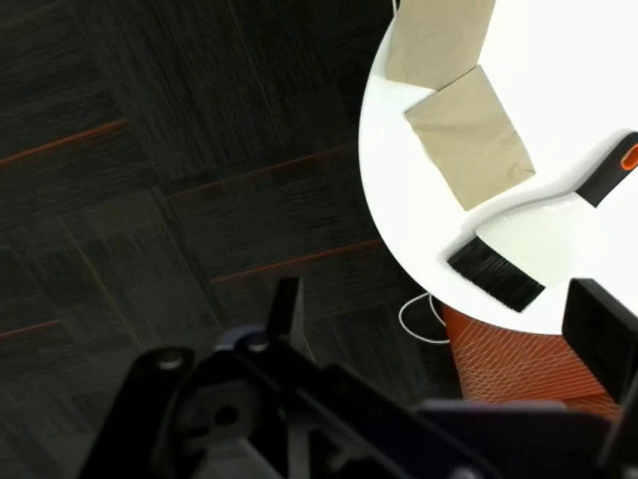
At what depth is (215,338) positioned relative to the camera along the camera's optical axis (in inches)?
69.46

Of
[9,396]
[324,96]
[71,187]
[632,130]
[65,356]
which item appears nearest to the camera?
[632,130]

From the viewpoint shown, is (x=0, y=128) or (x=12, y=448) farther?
(x=12, y=448)

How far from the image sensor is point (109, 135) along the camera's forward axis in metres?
1.450

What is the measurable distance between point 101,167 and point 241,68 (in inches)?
21.43

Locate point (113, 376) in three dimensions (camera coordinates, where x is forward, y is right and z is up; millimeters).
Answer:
(1915, -788, -527)

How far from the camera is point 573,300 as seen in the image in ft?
0.502

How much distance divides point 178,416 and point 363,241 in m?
1.415

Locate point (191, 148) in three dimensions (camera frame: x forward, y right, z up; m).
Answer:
(1.434, -0.370, 0.265)

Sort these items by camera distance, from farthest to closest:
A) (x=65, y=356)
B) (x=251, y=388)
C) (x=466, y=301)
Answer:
(x=65, y=356)
(x=466, y=301)
(x=251, y=388)

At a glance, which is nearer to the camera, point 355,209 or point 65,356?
point 355,209

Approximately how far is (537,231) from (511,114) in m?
0.159

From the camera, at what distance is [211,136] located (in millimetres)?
1410

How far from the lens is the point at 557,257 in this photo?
2.140 feet

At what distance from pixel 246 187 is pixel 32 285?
0.891m

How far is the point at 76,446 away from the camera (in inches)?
84.21

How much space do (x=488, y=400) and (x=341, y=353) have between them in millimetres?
643

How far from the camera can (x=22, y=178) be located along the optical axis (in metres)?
1.555

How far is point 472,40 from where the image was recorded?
56.1cm

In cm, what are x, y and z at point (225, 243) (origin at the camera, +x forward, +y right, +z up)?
(157.3, -29.7, -1.4)

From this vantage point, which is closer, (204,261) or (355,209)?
(355,209)

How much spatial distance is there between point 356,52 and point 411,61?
719mm

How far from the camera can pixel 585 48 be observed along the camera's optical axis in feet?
1.824
